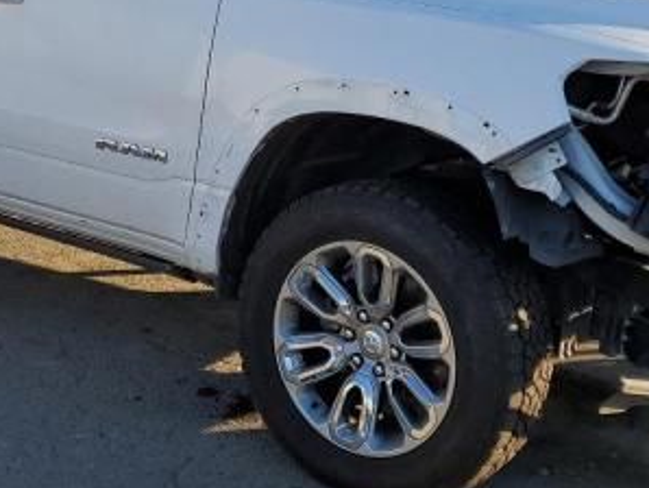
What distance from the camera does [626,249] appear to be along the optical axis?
9.83 ft

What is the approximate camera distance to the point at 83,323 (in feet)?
14.9

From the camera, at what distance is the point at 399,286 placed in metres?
3.16

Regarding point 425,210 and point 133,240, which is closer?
point 425,210

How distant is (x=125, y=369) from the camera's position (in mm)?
4089

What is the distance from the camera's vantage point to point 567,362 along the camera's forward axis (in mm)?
3169

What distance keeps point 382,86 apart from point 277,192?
69 centimetres

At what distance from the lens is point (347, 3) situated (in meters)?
3.07

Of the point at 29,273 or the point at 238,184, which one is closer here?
the point at 238,184

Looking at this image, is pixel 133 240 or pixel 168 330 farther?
pixel 168 330

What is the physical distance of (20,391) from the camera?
3825 mm

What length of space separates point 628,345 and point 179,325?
2068 millimetres

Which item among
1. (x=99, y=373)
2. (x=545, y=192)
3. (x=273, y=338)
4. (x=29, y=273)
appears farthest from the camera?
(x=29, y=273)

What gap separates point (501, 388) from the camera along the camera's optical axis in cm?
293

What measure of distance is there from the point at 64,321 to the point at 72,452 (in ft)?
3.97

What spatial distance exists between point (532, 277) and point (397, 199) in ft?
1.40

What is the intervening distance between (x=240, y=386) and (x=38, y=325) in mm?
1003

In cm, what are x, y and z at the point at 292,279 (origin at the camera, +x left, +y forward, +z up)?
(10, 325, -11)

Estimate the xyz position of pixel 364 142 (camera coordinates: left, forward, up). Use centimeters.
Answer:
(-13, 344, 32)

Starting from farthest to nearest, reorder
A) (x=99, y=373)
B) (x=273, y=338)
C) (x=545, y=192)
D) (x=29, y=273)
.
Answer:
(x=29, y=273) → (x=99, y=373) → (x=273, y=338) → (x=545, y=192)

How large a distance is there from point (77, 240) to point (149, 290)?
3.80ft

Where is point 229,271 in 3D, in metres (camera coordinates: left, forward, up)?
(0.31, 3.50, -0.09)

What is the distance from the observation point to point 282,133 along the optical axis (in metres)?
3.27
